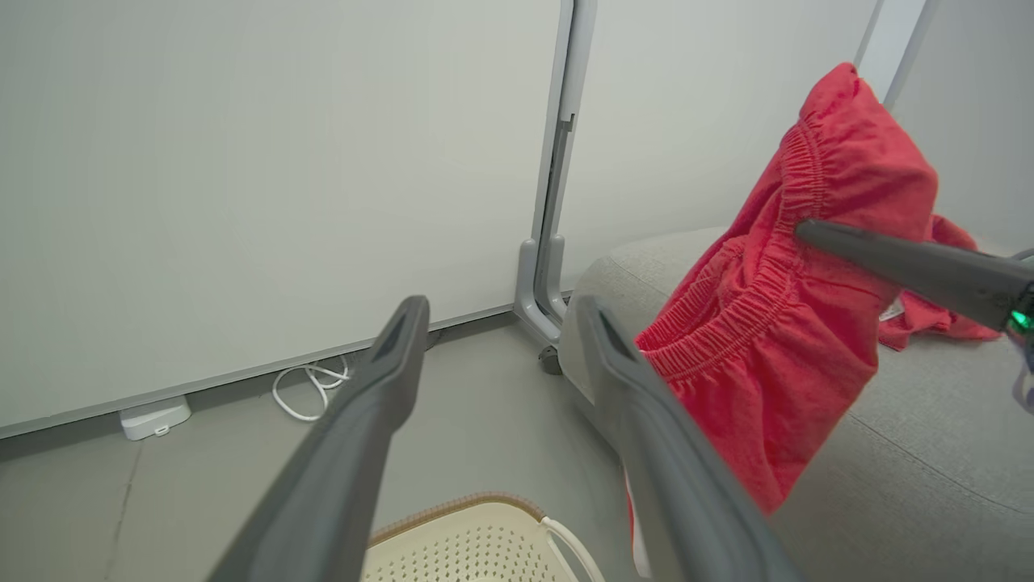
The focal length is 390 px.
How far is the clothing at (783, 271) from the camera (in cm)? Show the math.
Real size ≈ 8.2 cm
Endpoints: (727, 231), (877, 337)
Apparent size = √((877 - 727)² + (337 - 231)²) = 184 px
Distance = focal length · real size / apparent size = 390 · 8.2 / 184 = 17.4 cm
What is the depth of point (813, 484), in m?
0.343
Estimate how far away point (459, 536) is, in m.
0.430
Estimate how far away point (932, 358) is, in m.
0.373
